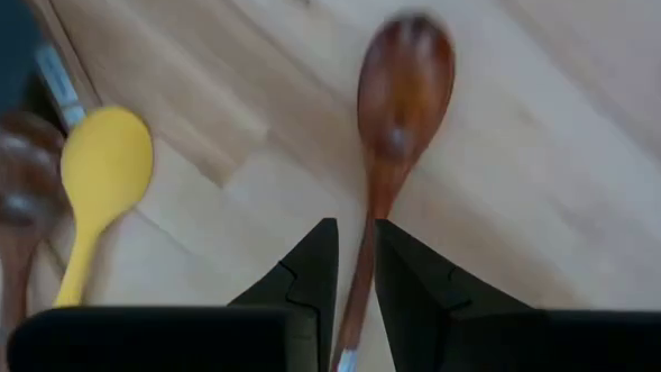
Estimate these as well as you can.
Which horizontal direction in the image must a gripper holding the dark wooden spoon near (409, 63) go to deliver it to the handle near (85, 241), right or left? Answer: left
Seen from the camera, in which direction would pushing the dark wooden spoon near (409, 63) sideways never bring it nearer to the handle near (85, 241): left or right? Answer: right
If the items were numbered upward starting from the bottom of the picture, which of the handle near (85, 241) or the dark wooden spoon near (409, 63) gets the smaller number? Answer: the handle
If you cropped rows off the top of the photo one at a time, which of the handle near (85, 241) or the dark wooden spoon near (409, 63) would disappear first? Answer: the dark wooden spoon
